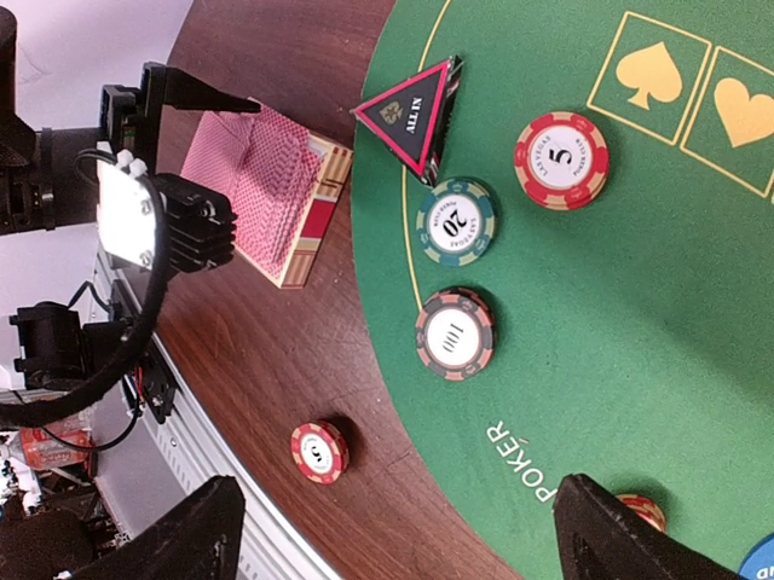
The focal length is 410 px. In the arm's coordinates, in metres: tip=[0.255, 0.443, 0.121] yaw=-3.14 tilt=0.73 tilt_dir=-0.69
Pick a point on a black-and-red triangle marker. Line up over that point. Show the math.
Black-and-red triangle marker: at (409, 115)
Going straight down, the gripper lands at: (527, 409)
Gap right in the image ~ -0.050 m
Gap up in the image ~ 0.144 m
Image right, in the arm's axes = (cos(yaw), sin(yaw)) = (cos(-3.14), sin(-3.14)) = (-1.000, -0.002)
Image up, in the arm's axes = (-sin(yaw), cos(yaw)) = (0.002, -1.000)
Move = gap right * image right + gap up * image up = -0.050 * (-1.000, -0.002) + 0.144 * (0.002, -1.000) = (0.050, -0.144) m
New position = tip + move = (0.255, 0.443) + (0.050, -0.144) = (0.305, 0.299) m
Length of the move = sqrt(0.050**2 + (-0.144)**2) = 0.152 m
Lined up already (within 0.02 m)? 0.152 >= 0.02, so no
